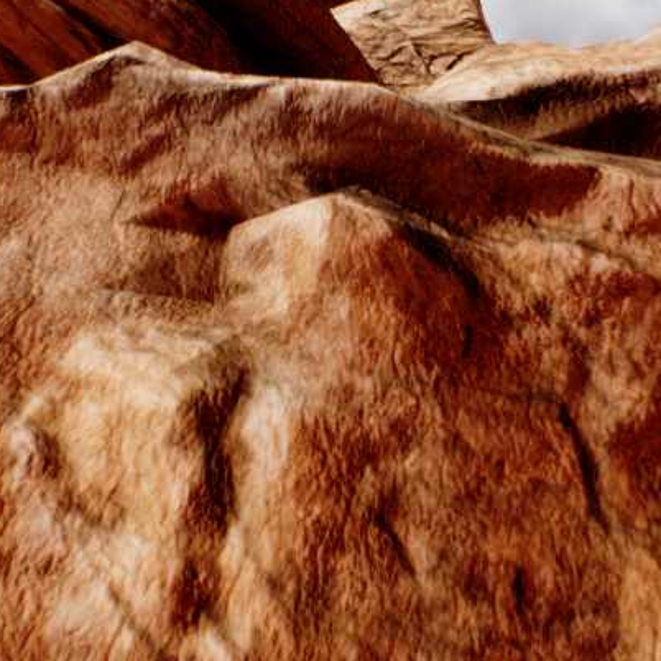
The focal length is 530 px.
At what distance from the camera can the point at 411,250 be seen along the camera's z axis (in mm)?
3631

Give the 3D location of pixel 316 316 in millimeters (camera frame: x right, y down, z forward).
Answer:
(-83, -116, 3590)

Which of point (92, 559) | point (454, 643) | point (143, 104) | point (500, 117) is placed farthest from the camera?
point (143, 104)

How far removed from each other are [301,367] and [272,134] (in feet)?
6.50

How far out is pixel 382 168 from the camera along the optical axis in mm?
3959

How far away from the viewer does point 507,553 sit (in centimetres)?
333

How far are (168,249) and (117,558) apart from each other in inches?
89.6

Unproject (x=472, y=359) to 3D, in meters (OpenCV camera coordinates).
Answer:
(0.96, 0.18, 3.51)

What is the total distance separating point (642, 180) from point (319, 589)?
11.2 feet

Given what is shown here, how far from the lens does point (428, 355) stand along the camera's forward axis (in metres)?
3.50

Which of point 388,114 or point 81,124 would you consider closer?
point 388,114

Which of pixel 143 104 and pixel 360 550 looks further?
pixel 143 104

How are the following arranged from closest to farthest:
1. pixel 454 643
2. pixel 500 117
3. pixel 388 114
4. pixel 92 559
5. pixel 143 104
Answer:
pixel 454 643, pixel 92 559, pixel 388 114, pixel 500 117, pixel 143 104

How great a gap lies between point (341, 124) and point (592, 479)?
3.10m

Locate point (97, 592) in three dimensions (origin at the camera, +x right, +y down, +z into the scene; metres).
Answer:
(-1.34, 1.50, 3.41)

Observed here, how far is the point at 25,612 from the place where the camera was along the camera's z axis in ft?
11.3

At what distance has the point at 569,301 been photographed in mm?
3561

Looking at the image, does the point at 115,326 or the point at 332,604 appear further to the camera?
the point at 115,326

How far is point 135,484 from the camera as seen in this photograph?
3.58 metres

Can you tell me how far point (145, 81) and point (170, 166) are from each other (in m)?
0.87

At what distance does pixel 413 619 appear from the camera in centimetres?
328

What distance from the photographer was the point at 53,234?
4.53 metres

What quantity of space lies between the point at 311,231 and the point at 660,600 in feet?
10.6
